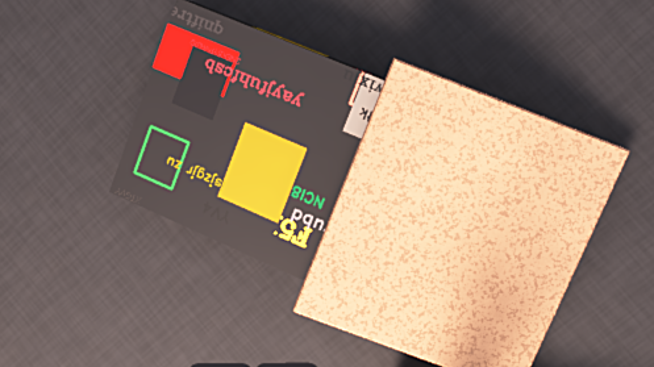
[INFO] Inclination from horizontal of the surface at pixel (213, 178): 0°
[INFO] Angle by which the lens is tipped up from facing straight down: 14°
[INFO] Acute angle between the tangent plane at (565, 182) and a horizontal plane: 14°
